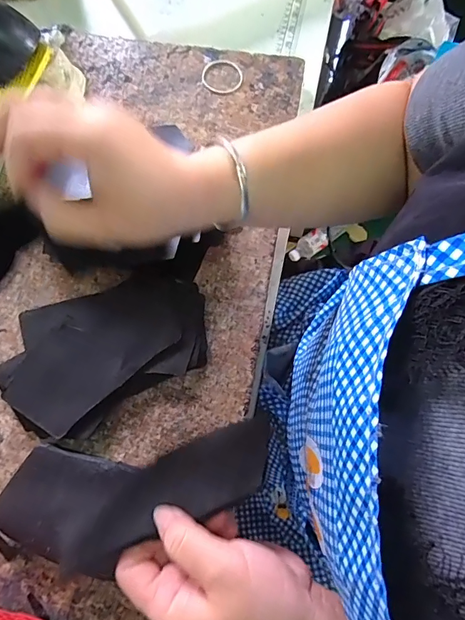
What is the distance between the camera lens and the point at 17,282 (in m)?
0.396

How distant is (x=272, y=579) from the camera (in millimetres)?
208

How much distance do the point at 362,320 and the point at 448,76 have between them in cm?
17.0

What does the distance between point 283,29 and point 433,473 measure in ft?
1.796

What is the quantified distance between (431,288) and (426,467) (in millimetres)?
78

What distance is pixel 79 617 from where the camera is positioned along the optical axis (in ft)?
1.010

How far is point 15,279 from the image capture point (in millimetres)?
397

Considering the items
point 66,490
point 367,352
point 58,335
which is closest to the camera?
point 367,352

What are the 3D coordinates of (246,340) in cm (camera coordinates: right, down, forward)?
(1.3, 3.0, 37.4)

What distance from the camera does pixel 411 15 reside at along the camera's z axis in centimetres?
81.9

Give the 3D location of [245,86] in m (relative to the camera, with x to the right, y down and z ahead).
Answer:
(0.014, -0.244, 0.458)

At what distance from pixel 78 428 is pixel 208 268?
18.7 centimetres

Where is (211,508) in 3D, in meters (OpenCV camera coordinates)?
(-0.012, 0.119, 0.236)

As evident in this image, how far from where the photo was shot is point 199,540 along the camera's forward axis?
0.213m

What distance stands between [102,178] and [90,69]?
32.6cm

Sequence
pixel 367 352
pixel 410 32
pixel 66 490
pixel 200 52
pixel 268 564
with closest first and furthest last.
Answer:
pixel 367 352
pixel 268 564
pixel 66 490
pixel 200 52
pixel 410 32

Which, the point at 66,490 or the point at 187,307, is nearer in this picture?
the point at 66,490

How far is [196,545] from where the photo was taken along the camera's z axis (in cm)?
21.0

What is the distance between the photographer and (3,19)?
14.69 inches

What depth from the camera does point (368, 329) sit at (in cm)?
19.6

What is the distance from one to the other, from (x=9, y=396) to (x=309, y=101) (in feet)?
1.481

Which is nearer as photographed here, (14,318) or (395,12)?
(14,318)
